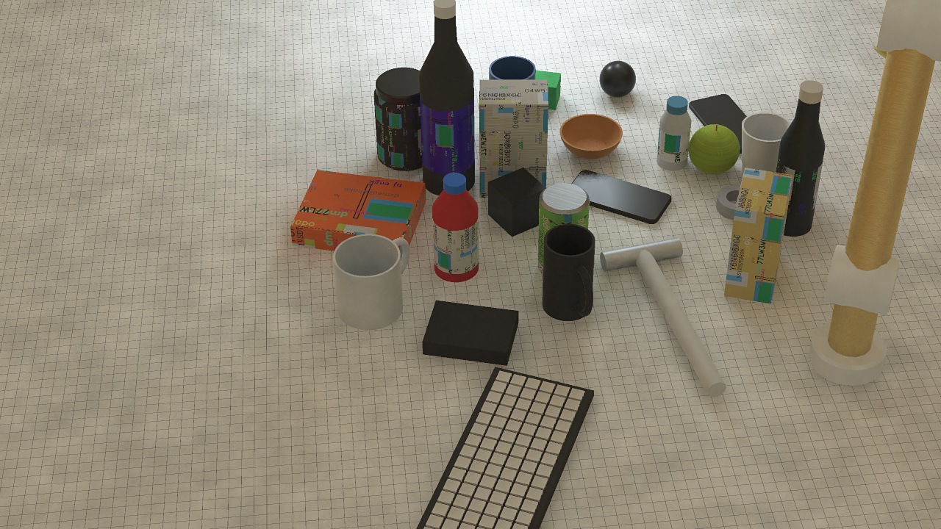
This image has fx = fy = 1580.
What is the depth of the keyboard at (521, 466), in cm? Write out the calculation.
Actual size ≈ 13.1 cm
Endpoints: (459, 440), (558, 481)
Apparent size = √((558 - 459)² + (481 - 440)²) = 107 px
Distance = focal length · actual size / apparent size = 1580 · 13.1 / 107 = 193.4 cm
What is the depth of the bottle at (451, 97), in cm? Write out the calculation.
Actual size ≈ 7.4 cm
Endpoints: (420, 97), (473, 97)
Apparent size = 473 - 420 = 53 px
Distance = focal length · actual size / apparent size = 1580 · 7.4 / 53 = 220.6 cm
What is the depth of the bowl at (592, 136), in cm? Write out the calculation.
Actual size ≈ 9.0 cm
Endpoints: (561, 136), (621, 136)
Apparent size = 621 - 561 = 60 px
Distance = focal length · actual size / apparent size = 1580 · 9.0 / 60 = 237.0 cm
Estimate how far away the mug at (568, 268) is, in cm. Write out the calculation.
Actual size ≈ 12.6 cm
Endpoints: (566, 320), (570, 224)
Apparent size = √((570 - 566)² + (320 - 224)²) = 96 px
Distance = focal length · actual size / apparent size = 1580 · 12.6 / 96 = 207.4 cm
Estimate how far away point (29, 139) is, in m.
2.397
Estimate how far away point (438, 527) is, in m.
1.793
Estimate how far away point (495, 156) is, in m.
2.227
